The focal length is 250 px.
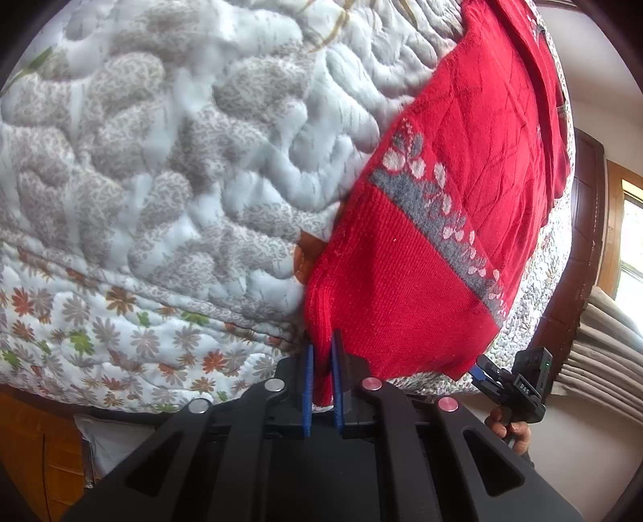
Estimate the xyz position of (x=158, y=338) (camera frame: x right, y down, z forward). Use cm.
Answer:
(-6.7, 2.7, 8.3)

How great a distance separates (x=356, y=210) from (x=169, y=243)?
75 millimetres

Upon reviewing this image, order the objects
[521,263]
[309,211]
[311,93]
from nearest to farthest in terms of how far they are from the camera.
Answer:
[311,93] → [309,211] → [521,263]

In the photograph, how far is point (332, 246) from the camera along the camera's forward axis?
0.11 m

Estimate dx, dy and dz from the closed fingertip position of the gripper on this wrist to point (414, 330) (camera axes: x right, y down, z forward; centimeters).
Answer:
(7.5, 1.2, 5.4)

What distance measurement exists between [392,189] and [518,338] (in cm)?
73.9

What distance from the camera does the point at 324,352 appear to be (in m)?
0.11

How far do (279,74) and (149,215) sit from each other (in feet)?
0.21

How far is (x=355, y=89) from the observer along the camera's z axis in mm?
76

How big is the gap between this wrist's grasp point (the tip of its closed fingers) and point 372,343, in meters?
0.04

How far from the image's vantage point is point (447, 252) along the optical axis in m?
0.16

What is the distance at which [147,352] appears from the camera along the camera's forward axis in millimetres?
81

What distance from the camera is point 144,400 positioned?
8.6 centimetres

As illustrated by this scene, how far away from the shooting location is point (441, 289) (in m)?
0.18

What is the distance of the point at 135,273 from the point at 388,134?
0.11 metres

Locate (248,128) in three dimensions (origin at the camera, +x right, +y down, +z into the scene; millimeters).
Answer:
(-24, -47, 68)

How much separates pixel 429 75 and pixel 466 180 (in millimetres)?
75

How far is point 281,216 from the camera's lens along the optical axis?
0.294 ft

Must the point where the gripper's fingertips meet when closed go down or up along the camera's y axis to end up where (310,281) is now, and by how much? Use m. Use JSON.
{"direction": "up", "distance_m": 0.031}

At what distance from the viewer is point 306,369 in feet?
0.30

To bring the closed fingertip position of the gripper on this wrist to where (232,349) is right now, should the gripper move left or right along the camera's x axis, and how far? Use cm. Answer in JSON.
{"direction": "left", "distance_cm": 4.1}

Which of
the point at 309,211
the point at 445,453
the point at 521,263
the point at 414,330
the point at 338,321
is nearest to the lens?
the point at 445,453

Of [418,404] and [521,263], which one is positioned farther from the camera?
[521,263]

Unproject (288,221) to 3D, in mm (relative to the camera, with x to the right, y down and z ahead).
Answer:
(-13, -19, 92)

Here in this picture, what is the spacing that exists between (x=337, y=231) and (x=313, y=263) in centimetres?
1.7

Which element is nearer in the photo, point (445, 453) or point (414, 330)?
point (445, 453)

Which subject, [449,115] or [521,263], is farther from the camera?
[521,263]
